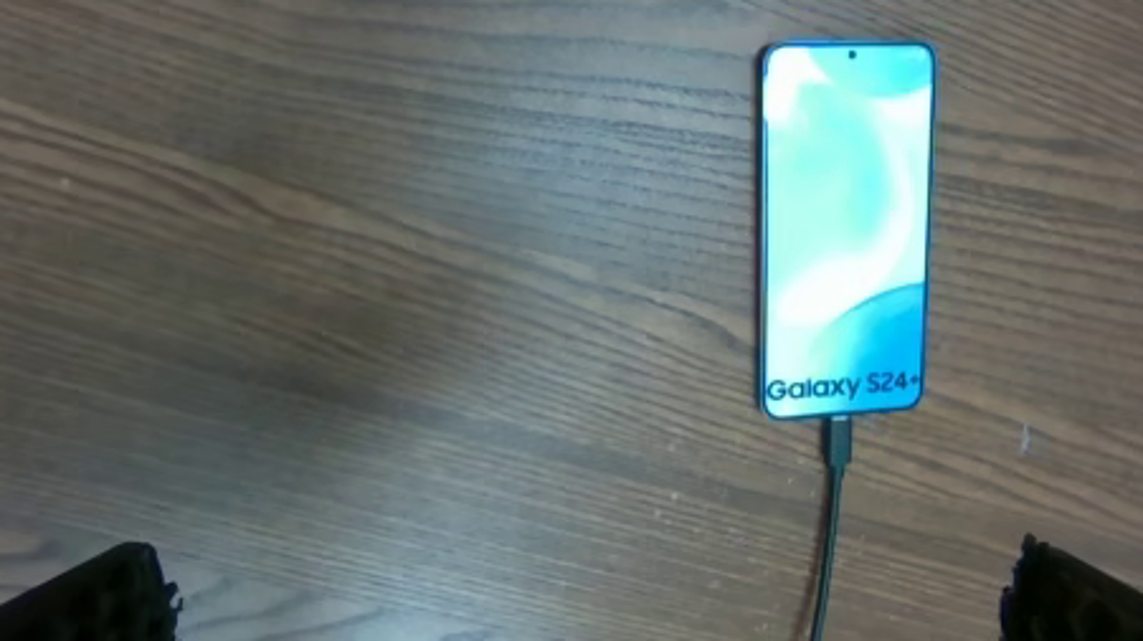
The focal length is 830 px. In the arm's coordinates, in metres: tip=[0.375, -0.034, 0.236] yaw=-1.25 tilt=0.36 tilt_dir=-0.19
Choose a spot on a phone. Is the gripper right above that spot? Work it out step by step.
Phone: at (850, 89)
Where the gripper would land: (456, 299)
Error right in the picture ≈ 0.159 m
Error up in the picture ≈ 0.085 m
Picture right, in the arm's axes = (cos(yaw), sin(yaw)) = (cos(-1.25), sin(-1.25)) = (0.315, -0.949)
Picture up, in the arm's axes = (-sin(yaw), cos(yaw)) = (0.949, 0.315)
Move = error right · picture right + error up · picture up = 0.159 · (0.315, -0.949) + 0.085 · (0.949, 0.315) = (0.131, -0.124) m
Goal = tip + move = (0.375, -0.034) + (0.131, -0.124) = (0.506, -0.158) m
Distance to move = √(0.131² + (-0.124)²) = 0.180 m
Lined up (within 0.02 m)? 0.180 ≥ 0.02, so no
